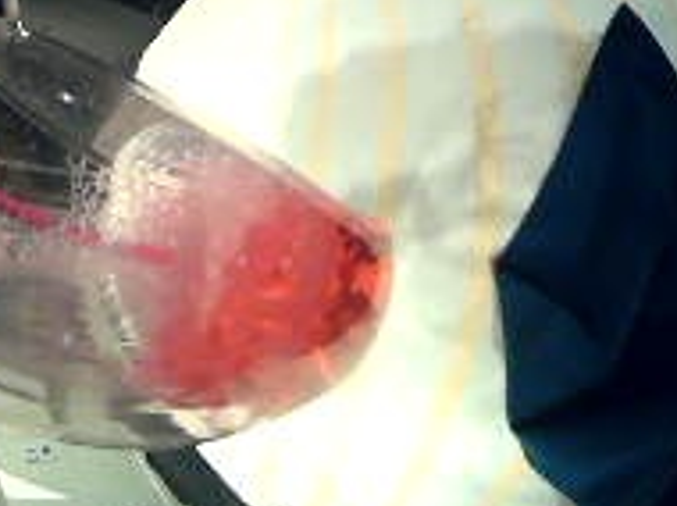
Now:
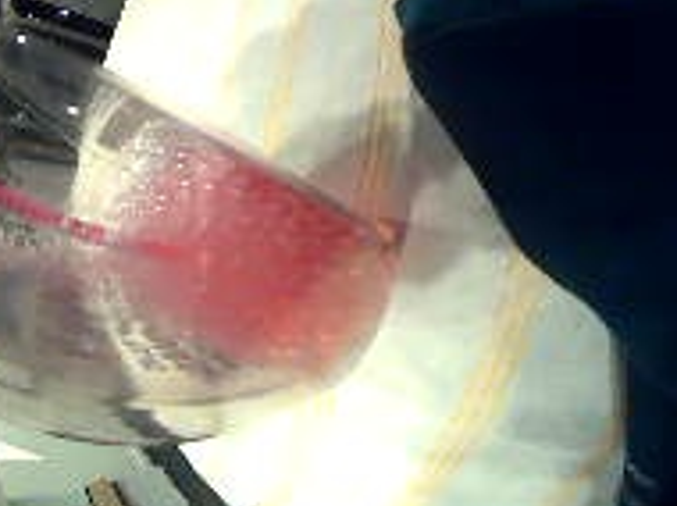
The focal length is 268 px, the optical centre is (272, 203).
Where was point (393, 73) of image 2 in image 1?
[480, 297]
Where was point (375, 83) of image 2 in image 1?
[465, 303]
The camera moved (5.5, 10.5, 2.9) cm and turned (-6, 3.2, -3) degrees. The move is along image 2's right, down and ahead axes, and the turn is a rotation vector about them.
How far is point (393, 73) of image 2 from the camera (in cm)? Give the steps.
Same point in image 1: (480, 297)
Lens distortion: too large to triangulate
Depth: about 10.7 cm
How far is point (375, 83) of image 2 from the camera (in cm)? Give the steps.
Same point in image 1: (465, 303)
Lens distortion: too large to triangulate
Depth: about 11.3 cm
